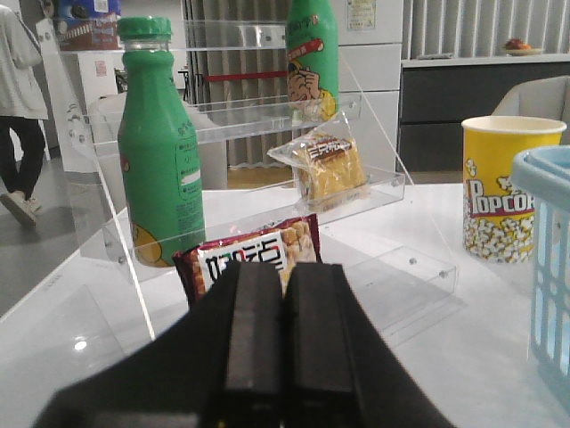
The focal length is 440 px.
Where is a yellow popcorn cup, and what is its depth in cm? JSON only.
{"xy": [497, 209], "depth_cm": 55.6}
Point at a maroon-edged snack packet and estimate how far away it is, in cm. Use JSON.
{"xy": [286, 242], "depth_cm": 39.3}
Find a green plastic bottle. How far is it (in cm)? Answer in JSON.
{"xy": [157, 133], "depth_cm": 35.1}
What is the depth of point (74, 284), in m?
0.564
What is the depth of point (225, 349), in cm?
7.8
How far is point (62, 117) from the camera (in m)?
0.451
